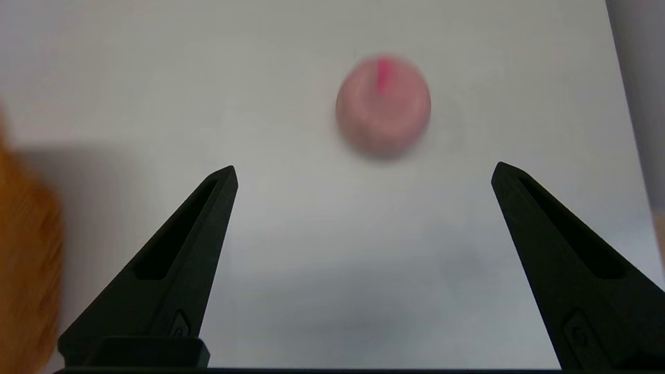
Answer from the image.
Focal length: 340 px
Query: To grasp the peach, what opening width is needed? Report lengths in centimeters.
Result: roughly 6.6 cm
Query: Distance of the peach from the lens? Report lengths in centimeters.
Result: roughly 20.9 cm
